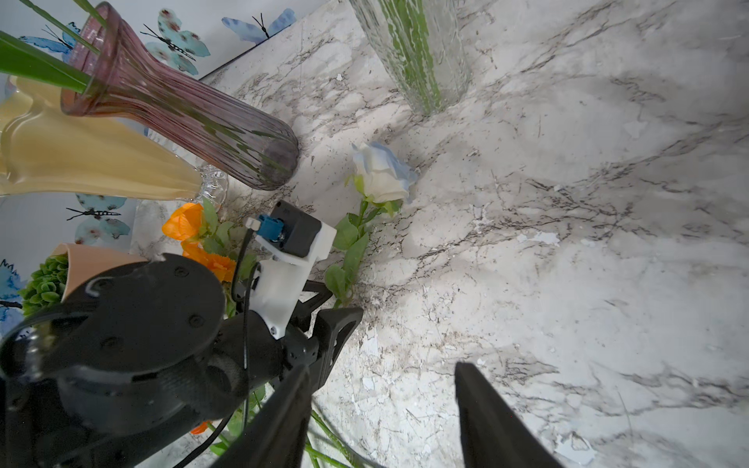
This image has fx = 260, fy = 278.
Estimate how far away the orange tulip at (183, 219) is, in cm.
42.5
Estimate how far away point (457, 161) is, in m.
0.283
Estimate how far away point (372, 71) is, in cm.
35.7
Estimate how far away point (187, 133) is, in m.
0.279
